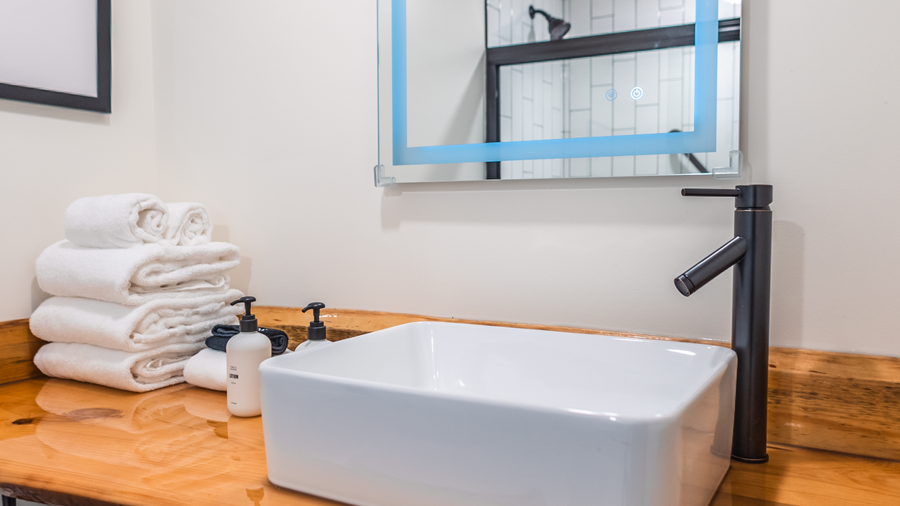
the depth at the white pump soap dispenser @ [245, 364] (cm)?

about 105.8 centimetres

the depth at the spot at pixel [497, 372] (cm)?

about 105.7 centimetres

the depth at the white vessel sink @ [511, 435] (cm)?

about 71.8 centimetres

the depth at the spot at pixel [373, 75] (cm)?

about 126.7 centimetres

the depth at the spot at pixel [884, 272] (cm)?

about 95.8 centimetres

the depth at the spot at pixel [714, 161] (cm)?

about 102.3 centimetres

